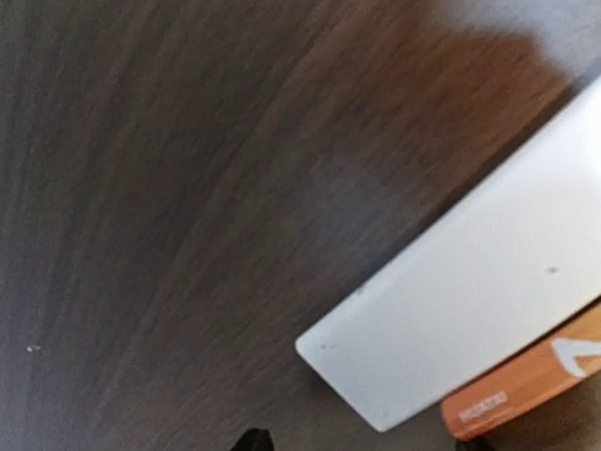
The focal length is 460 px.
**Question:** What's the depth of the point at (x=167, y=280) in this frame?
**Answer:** about 11.5 cm

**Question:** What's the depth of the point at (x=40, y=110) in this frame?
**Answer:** about 12.2 cm

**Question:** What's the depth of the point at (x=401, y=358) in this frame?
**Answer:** about 9.0 cm

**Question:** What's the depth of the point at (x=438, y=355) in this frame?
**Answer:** about 8.6 cm

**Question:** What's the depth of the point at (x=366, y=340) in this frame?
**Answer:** about 9.2 cm

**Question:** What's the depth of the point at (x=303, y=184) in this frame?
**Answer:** about 9.0 cm

